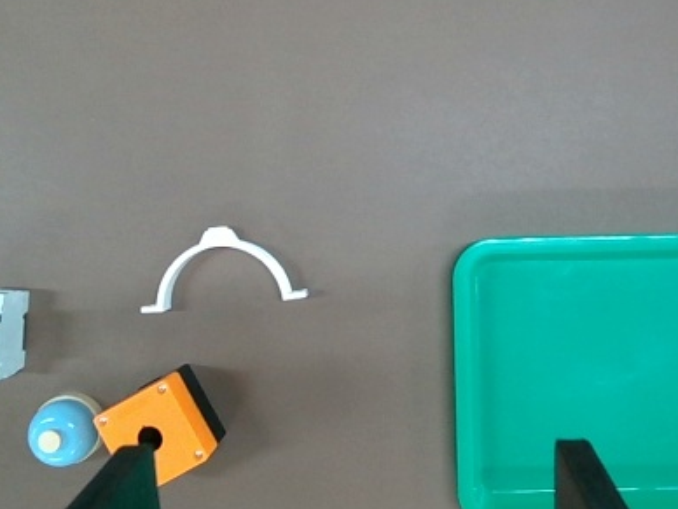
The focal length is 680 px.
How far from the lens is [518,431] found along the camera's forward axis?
0.630m

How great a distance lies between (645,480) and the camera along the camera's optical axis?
0.620m

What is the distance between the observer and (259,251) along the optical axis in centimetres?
62.5

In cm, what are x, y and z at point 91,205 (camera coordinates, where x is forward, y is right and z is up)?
(65.5, -23.1, 4.7)

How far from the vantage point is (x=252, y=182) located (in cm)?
63.8

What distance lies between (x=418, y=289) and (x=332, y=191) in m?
0.121

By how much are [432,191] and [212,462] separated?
0.328 meters

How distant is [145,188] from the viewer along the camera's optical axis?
64.8cm

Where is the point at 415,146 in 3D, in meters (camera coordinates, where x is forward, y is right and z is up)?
(0.620, 0.071, 0.101)

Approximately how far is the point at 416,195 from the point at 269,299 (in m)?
0.168

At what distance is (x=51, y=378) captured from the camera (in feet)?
2.202

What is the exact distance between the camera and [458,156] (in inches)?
24.27

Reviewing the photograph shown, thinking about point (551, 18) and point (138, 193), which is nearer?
point (551, 18)

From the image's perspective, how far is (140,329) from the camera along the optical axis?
65.9cm

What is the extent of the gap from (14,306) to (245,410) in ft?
0.755

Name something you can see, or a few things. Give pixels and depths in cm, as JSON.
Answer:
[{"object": "green tray", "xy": [640, 252], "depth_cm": 59.4}]

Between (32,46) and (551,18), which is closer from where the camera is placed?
(551,18)
